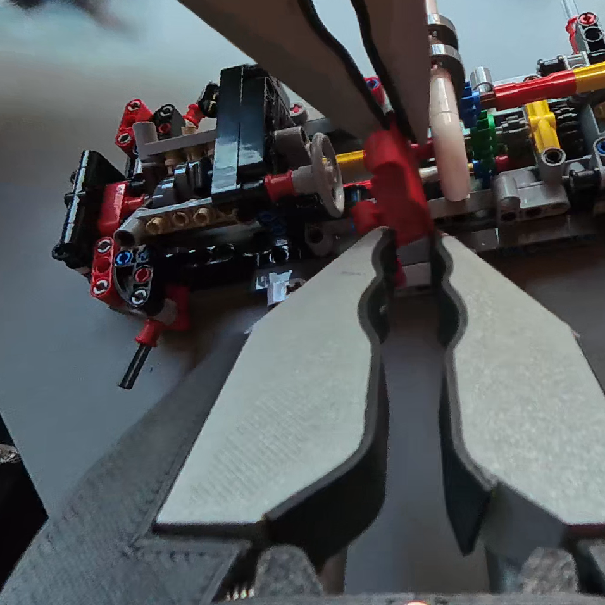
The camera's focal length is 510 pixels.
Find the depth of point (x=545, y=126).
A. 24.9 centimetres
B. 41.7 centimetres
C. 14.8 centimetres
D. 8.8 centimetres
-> C
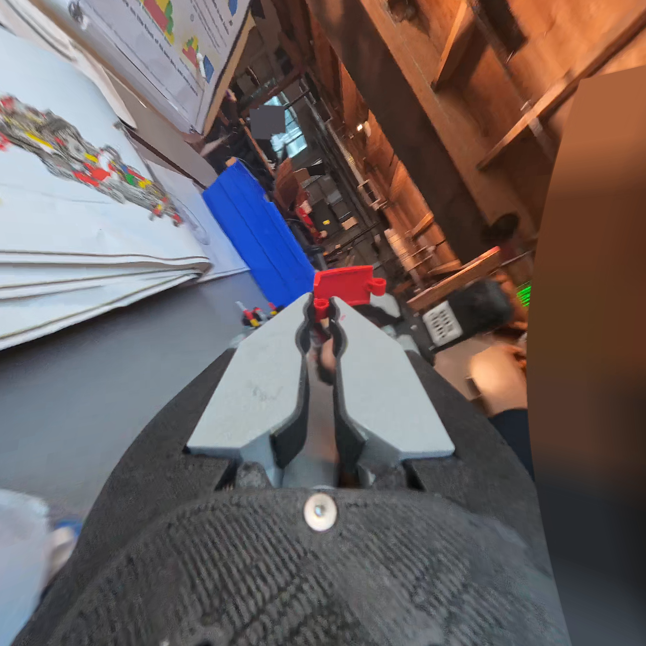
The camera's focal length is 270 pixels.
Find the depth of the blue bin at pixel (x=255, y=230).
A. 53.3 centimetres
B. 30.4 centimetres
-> A
